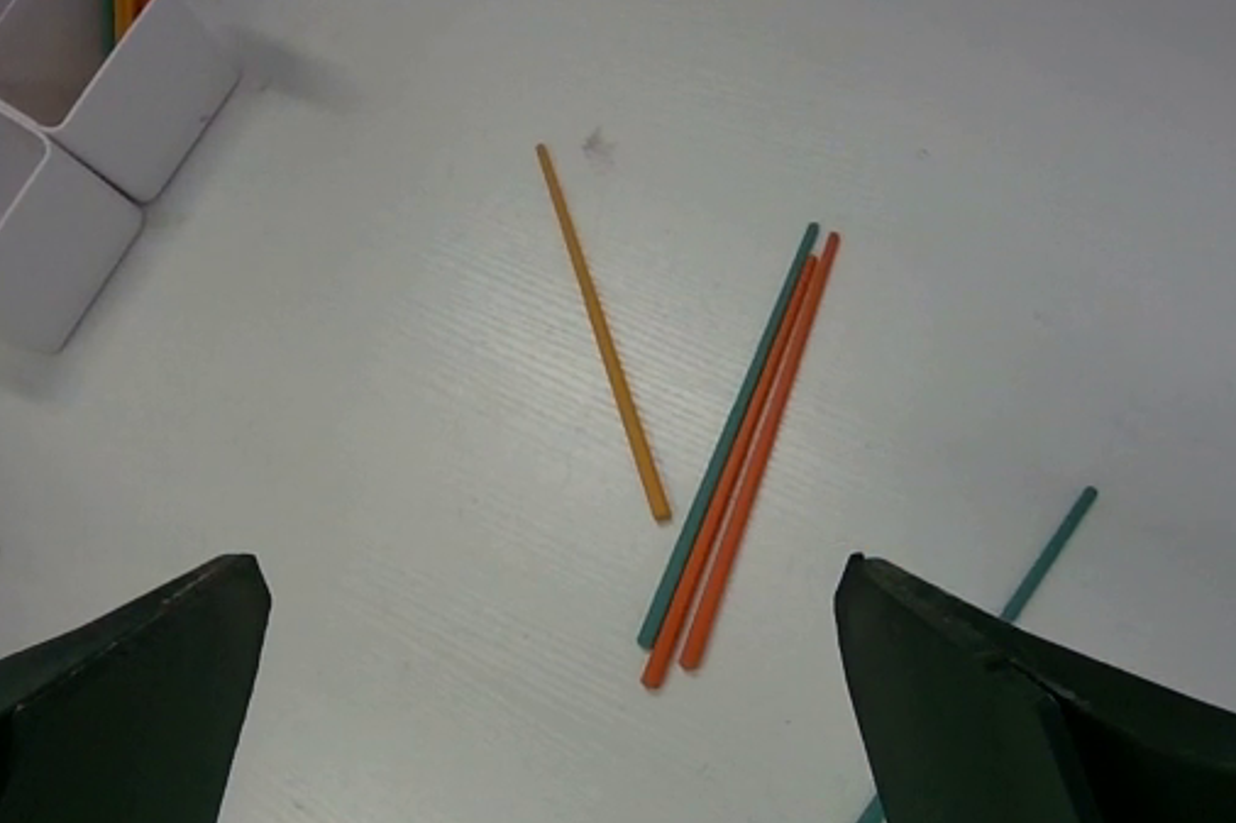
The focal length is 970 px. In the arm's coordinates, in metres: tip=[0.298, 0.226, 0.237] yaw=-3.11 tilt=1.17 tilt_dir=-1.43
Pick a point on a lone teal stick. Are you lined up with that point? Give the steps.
Lone teal stick: pixel (1049, 555)
Where the gripper would land if lowered vertically: (714, 673)
Error right in the image ~ 0.121 m
Error up in the image ~ 0.037 m
Image right, in the arm's axes = (cos(yaw), sin(yaw)) = (cos(-3.11), sin(-3.11)) = (-1.000, -0.032)
Image up, in the arm's axes = (-sin(yaw), cos(yaw)) = (0.032, -1.000)
Move = error right * image right + error up * image up = 0.121 * (-1.000, -0.032) + 0.037 * (0.032, -1.000) = (-0.120, -0.041) m
New position = tip + move = (0.298, 0.226) + (-0.120, -0.041) = (0.178, 0.185) m
Length of the move = sqrt((-0.120)**2 + (-0.041)**2) = 0.127 m
Lined up (within 0.02 m)? 0.127 >= 0.02, so no
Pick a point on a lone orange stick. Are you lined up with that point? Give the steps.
Lone orange stick: pixel (602, 333)
Where the gripper would land if lowered vertically: (714, 673)
Error right in the image ~ -0.040 m
Error up in the image ~ 0.141 m
Image right, in the arm's axes = (cos(yaw), sin(yaw)) = (cos(-3.11), sin(-3.11)) = (-1.000, -0.032)
Image up, in the arm's axes = (-sin(yaw), cos(yaw)) = (0.032, -1.000)
Move = error right * image right + error up * image up = -0.040 * (-1.000, -0.032) + 0.141 * (0.032, -1.000) = (0.045, -0.140) m
New position = tip + move = (0.298, 0.226) + (0.045, -0.140) = (0.343, 0.086) m
Length of the move = sqrt(0.045**2 + (-0.140)**2) = 0.147 m
Lined up (within 0.02 m)? 0.147 >= 0.02, so no
